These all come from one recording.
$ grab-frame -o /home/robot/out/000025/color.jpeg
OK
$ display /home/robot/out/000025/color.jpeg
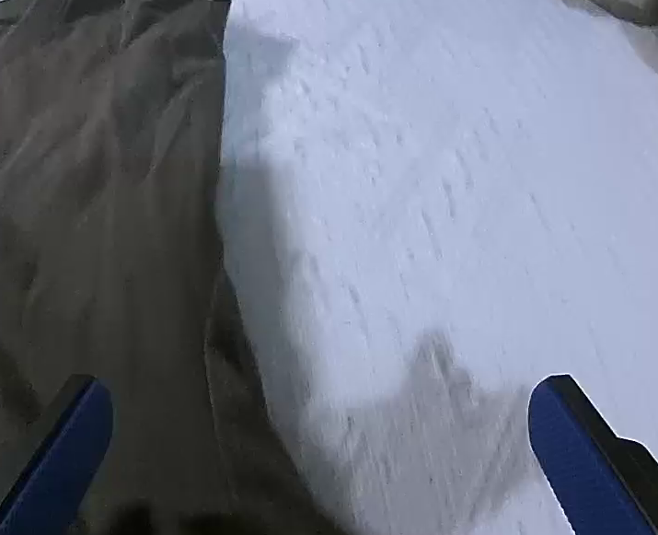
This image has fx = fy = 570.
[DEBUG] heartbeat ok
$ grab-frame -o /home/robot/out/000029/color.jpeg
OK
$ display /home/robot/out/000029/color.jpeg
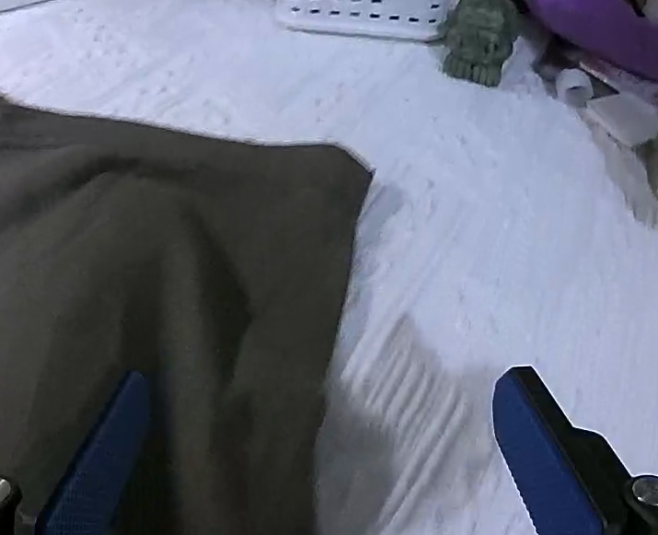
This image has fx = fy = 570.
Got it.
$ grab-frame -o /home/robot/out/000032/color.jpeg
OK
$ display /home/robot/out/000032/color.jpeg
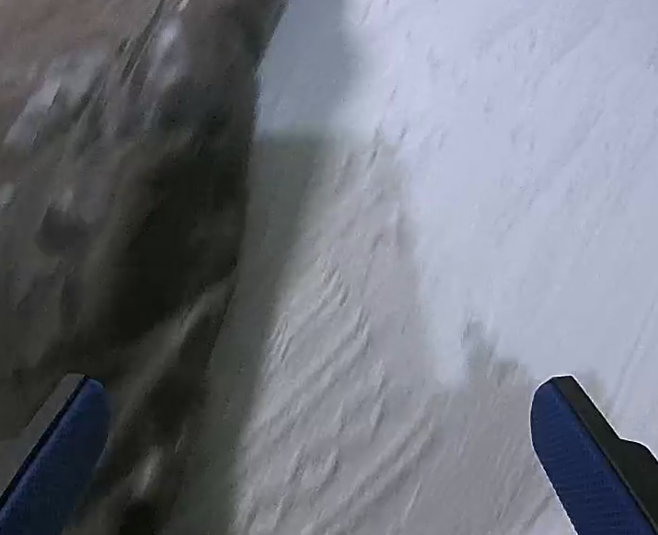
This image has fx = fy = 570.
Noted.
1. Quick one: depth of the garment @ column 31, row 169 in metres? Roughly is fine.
0.17
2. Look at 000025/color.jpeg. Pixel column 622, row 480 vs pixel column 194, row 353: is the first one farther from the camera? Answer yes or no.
no
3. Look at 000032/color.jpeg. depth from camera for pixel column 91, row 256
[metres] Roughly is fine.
0.16
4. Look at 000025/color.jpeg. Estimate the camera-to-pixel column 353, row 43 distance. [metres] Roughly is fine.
0.26
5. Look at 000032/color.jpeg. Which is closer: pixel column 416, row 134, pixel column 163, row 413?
pixel column 163, row 413
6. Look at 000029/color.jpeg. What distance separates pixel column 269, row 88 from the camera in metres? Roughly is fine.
0.26
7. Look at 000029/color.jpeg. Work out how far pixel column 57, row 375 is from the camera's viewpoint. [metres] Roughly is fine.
0.15
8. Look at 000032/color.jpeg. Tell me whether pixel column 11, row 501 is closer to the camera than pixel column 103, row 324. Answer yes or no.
yes
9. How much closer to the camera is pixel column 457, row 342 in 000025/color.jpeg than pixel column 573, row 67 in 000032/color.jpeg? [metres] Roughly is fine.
0.07
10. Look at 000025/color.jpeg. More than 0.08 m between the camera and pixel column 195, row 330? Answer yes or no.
yes
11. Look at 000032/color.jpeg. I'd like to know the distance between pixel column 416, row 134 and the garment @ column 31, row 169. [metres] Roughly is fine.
0.14
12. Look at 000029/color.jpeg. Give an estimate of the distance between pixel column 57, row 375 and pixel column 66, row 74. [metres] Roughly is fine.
0.18
